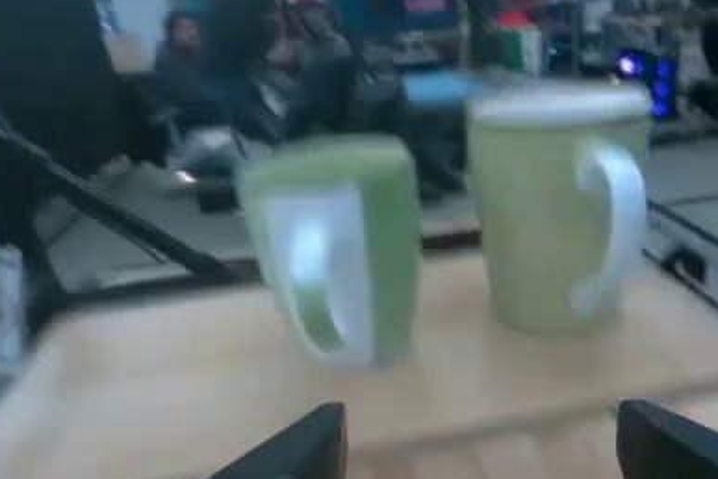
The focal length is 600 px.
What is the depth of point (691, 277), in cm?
68.4
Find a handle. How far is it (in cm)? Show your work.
Pixel: (605, 164)
Opposite edges: (606, 299), (613, 143)
Apparent size = √((613 − 606)² + (299 − 143)²) = 156 px
Physical size ≈ 7.5 cm
Distance from the camera = focal length × physical size ÷ apparent size = 600 × 7.5 ÷ 156 = 28.8 cm
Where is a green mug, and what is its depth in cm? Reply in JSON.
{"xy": [557, 132], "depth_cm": 27.8}
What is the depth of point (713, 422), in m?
0.48
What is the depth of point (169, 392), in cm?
32.2
